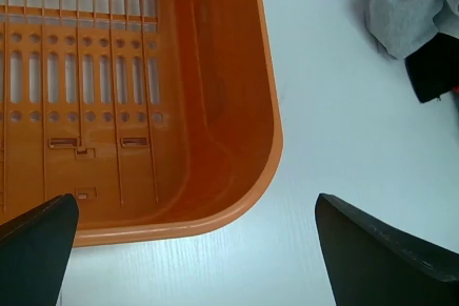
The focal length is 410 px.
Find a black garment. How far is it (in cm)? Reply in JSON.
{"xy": [439, 66], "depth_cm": 54.5}
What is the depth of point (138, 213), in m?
0.375
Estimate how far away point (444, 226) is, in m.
0.513
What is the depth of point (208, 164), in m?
0.361
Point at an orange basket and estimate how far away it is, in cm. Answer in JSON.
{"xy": [68, 43], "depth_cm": 39.3}
